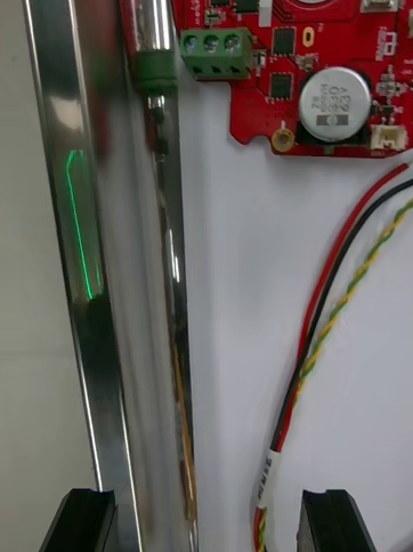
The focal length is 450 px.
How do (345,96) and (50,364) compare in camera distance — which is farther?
(50,364)

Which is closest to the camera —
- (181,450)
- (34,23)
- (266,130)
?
(34,23)

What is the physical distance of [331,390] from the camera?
0.476 feet

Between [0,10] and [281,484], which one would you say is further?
[281,484]

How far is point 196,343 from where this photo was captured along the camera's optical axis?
0.143 metres

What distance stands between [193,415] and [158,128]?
0.091 meters

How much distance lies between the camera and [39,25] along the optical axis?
0.094 metres

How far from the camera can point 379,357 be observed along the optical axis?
141 mm

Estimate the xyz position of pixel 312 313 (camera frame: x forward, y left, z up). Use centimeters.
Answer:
(13.8, -3.2, -1.2)

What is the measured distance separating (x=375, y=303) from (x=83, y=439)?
0.108m

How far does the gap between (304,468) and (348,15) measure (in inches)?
5.37

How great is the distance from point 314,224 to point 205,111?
0.044m

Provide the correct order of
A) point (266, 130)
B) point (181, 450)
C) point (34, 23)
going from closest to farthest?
point (34, 23)
point (266, 130)
point (181, 450)

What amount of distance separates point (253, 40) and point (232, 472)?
0.134 meters

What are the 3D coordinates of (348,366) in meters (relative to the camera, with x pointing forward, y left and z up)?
(0.143, -0.045, -0.029)

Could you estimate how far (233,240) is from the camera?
13.4cm

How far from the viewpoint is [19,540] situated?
0.570 feet

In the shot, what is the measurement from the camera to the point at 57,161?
0.330 feet

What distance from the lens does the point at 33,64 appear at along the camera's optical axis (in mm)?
96

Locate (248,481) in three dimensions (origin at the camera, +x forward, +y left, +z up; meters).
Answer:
(0.155, -0.015, -0.072)

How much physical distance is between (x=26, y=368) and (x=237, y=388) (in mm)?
71

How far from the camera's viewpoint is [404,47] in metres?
0.108

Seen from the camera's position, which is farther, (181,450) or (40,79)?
(181,450)
